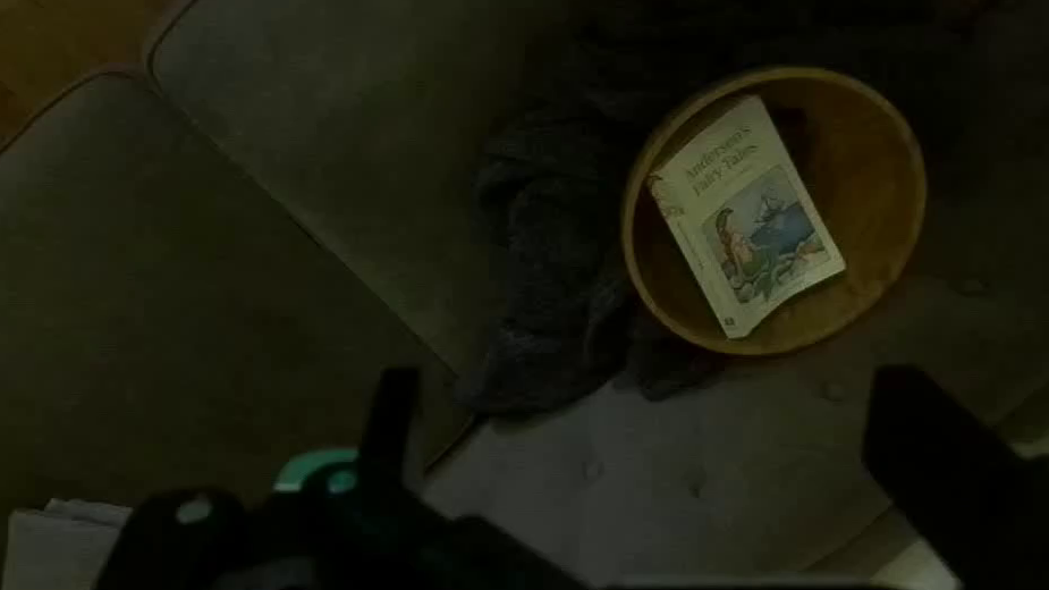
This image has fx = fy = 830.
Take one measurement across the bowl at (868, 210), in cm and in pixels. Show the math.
True size ≈ 28.2 cm
Opposite edges: (628, 277), (918, 145)
Apparent size = √((918 − 628)² + (277 − 145)²) = 319 px
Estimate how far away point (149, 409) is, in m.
0.899
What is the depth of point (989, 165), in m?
0.816
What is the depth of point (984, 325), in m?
0.790
